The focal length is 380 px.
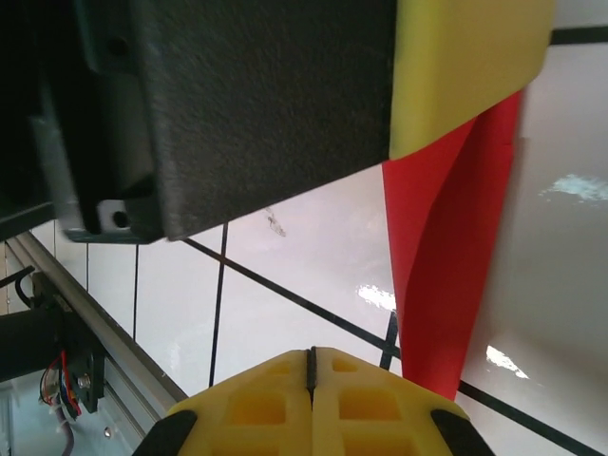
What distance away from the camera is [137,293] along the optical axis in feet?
0.895

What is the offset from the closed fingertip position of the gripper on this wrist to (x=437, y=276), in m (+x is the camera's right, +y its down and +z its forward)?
(0.039, -0.020, 0.023)

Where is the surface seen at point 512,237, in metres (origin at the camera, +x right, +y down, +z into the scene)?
(0.058, 0.001, 0.103)

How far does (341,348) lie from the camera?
0.484 ft

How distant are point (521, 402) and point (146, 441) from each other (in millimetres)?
99

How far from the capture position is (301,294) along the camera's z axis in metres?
0.159

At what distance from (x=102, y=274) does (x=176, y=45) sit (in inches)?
12.50

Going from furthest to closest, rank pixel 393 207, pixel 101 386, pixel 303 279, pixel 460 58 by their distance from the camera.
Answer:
pixel 101 386 > pixel 303 279 > pixel 393 207 > pixel 460 58

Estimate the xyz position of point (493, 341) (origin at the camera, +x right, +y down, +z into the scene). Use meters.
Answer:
(0.055, 0.032, 0.109)

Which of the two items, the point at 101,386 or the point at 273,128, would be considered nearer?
the point at 273,128

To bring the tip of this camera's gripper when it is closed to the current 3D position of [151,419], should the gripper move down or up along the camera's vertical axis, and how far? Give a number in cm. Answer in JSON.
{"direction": "down", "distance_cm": 10.3}

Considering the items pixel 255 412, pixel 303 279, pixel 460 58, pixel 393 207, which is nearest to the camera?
pixel 460 58

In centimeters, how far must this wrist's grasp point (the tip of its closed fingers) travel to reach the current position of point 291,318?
7.3

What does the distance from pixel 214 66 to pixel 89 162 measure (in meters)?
0.030

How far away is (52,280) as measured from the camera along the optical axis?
0.426 meters

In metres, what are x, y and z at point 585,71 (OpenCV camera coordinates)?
(0.068, -0.038, 0.089)

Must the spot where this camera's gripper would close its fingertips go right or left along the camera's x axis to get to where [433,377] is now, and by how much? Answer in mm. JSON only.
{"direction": "right", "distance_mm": 39}

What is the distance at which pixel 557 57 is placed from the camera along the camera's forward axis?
92 mm

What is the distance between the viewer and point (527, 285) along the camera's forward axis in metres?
0.102

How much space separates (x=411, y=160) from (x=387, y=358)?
70 millimetres

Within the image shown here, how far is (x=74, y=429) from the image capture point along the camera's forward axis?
15.94 inches

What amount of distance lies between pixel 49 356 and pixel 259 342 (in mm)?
299

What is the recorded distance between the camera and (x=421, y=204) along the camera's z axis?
118 millimetres

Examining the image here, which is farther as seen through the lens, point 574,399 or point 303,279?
point 303,279

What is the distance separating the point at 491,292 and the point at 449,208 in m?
0.027

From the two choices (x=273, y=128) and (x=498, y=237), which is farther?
(x=498, y=237)

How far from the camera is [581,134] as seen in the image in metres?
0.091
